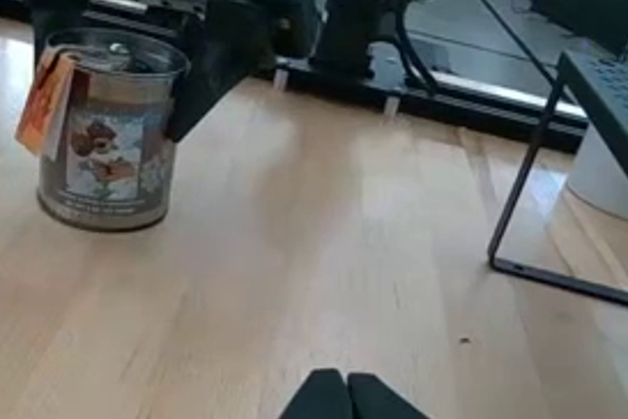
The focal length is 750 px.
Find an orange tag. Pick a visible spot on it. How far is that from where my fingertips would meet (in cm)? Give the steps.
Where the fingertips would meet: pixel (357, 413), depth: about 10.9 cm
Orange tag: pixel (40, 123), depth: about 38.2 cm
Ahead = object depth - fingertip depth = 38.2 - 10.9 = 27.3 cm
Right of the fingertips: about -13.6 cm
Down from the fingertips: about -10.2 cm
Total distance = sqrt(ahead^2 + right^2 + down^2) = sqrt(27.3^2 + (-13.6)^2 + (-10.2)^2) = 32.2 cm
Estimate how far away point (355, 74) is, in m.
0.693
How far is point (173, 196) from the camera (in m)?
0.458
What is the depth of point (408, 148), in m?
0.620
